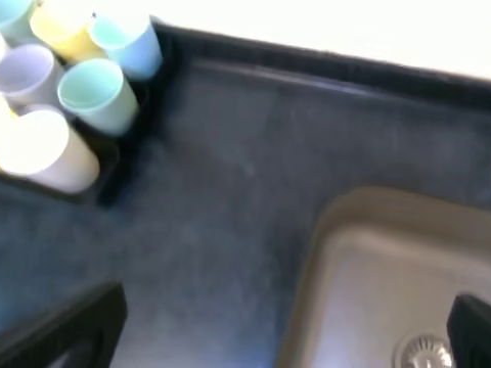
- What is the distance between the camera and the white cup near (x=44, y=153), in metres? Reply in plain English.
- From where the picture was taken, the white cup near (x=44, y=153) is about 0.361 m away.
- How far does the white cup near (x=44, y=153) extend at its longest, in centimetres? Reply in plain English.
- Measured along its longest side, the white cup near (x=44, y=153) is about 10.0 cm.
